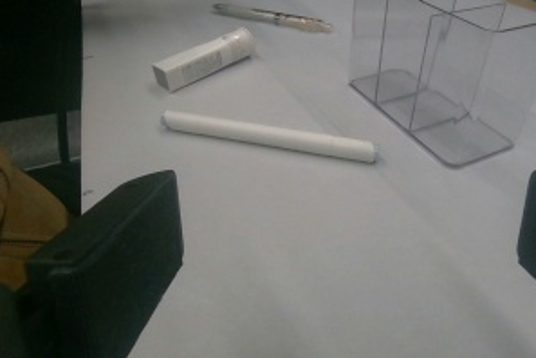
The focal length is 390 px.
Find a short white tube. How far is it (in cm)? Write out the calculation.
Position in the image: (318, 143)
Opposite edges: (162, 117), (376, 153)
Span in pixels = sqrt((376 - 162)^2 + (153 - 117)^2) = 217 px
Actual span: about 14.3 cm
Depth = focal length * actual span / span in pixels = 390 * 14.3 / 217 = 25.7 cm
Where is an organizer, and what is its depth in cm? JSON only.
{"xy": [448, 26], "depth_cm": 20.6}
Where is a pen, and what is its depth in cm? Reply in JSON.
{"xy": [309, 24], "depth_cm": 41.3}
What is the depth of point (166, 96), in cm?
30.4
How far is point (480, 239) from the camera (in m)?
0.20
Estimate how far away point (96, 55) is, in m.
0.36
